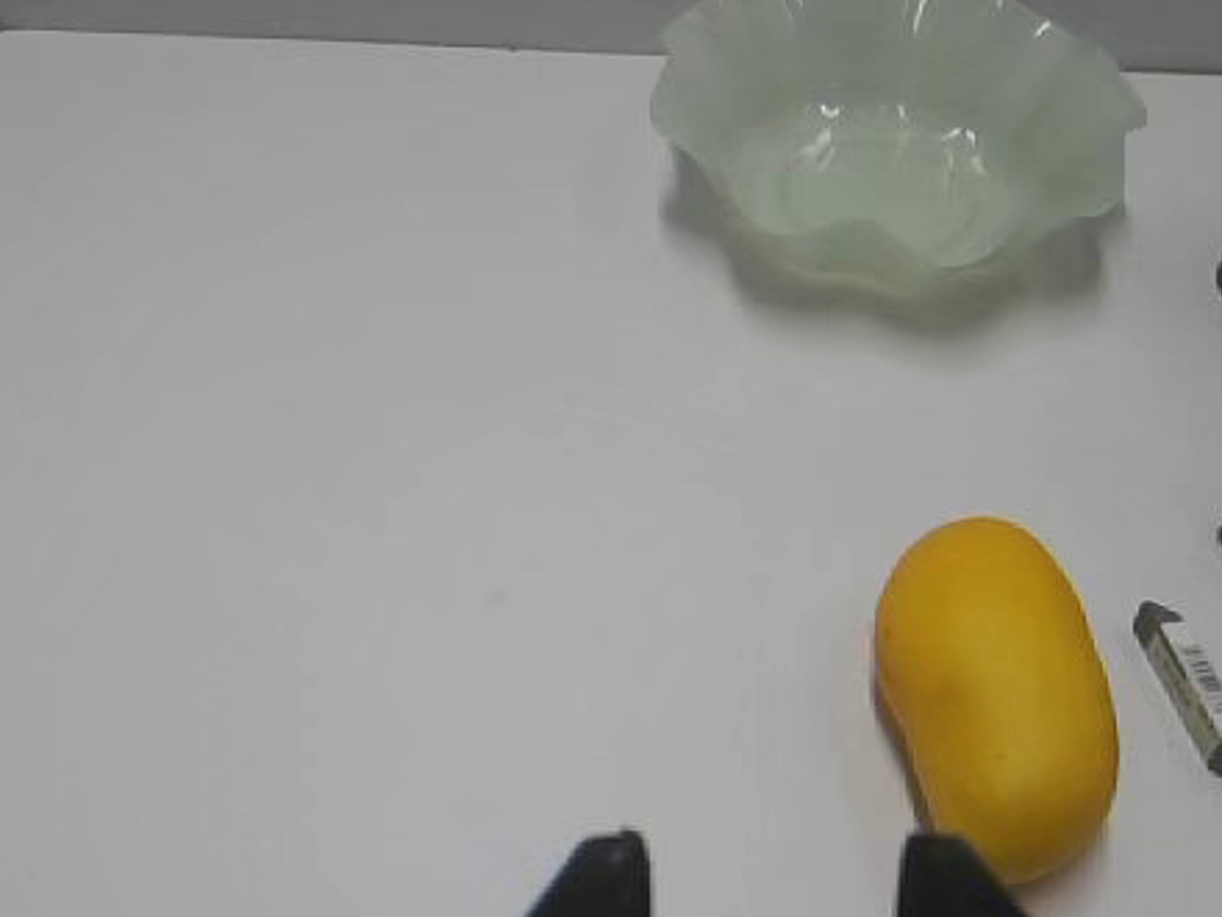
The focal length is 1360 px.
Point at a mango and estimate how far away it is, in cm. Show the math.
Pixel: (998, 690)
Endpoints: (936, 528), (1060, 867)
Apparent span = sqrt((1060 - 936)^2 + (867 - 528)^2) = 361 px
Real span: about 10.9 cm
Distance from the camera = focal length * real span / apparent span = 1360 * 10.9 / 361 = 41.1 cm
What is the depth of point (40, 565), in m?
0.44
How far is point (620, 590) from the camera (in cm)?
45.3
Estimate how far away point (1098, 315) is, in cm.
57.2
